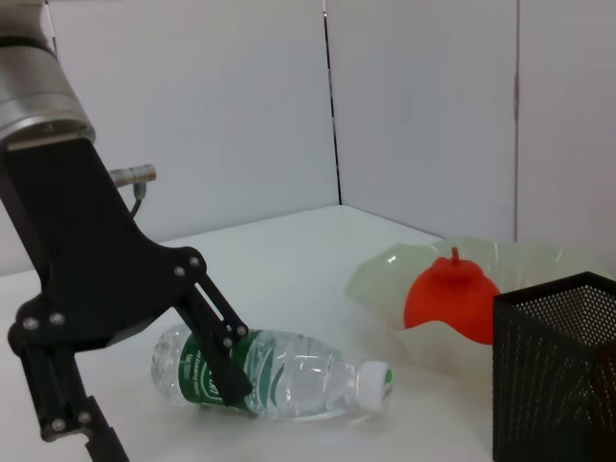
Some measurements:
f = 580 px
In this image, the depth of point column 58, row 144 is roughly 0.29 metres.
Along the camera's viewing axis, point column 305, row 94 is 0.94 metres out.
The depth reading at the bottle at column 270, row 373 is 0.40 metres.
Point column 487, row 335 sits 0.47 metres from the camera.
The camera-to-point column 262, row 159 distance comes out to 0.94 metres.
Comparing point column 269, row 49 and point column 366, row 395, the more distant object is point column 269, row 49.
